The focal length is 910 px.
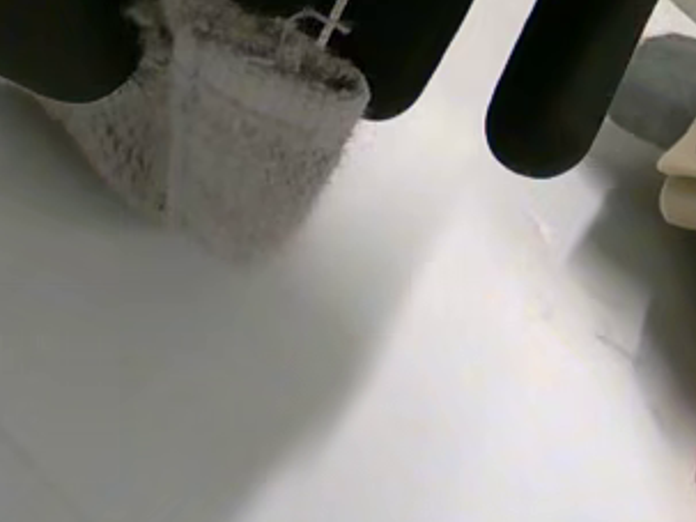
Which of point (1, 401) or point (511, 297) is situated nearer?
point (1, 401)

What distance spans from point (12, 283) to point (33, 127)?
0.112 ft

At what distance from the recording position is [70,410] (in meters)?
0.15

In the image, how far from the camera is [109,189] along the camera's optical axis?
0.576ft

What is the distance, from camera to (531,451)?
0.22 metres

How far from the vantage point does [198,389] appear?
0.17 metres

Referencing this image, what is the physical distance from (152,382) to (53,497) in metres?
0.03

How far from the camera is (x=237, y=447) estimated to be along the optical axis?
17.2 centimetres

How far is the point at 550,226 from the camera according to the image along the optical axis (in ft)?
0.92

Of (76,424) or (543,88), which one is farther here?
(76,424)

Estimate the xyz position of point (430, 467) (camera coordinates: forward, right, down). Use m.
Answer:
(0.198, 0.017, 0.043)

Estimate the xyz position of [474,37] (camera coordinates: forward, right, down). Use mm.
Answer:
(331, 46, -82)

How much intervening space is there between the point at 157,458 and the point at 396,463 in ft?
0.18

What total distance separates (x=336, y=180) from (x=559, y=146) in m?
0.11

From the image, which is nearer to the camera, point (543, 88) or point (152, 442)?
point (543, 88)

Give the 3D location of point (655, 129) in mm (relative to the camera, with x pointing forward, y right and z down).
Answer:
(288, 95, -41)

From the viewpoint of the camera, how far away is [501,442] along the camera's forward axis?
215 millimetres

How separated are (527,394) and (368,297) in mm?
48

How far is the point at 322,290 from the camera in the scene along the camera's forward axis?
20.5cm

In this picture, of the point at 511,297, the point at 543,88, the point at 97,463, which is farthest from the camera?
the point at 511,297

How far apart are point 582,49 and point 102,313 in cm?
9.7

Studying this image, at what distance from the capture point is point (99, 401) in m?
0.16

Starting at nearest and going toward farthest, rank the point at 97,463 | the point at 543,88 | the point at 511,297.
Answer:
the point at 543,88
the point at 97,463
the point at 511,297
